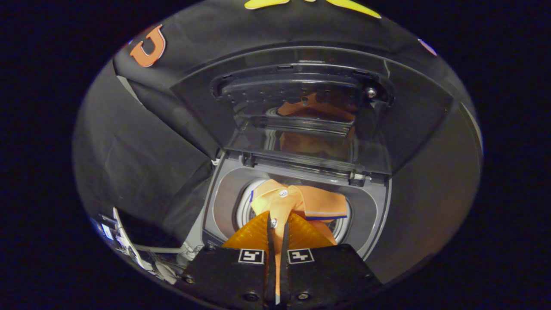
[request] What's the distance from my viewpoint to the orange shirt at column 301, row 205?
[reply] Approximately 14cm
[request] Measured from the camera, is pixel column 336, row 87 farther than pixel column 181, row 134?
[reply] No
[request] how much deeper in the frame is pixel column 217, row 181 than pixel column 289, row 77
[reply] Approximately 17cm
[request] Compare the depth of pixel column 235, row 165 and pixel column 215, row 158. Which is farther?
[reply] Pixel column 215, row 158
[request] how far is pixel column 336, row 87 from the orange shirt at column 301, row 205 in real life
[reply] Approximately 14cm
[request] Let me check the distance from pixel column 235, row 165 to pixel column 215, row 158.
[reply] Approximately 94cm
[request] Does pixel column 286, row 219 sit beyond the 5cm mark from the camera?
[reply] Yes
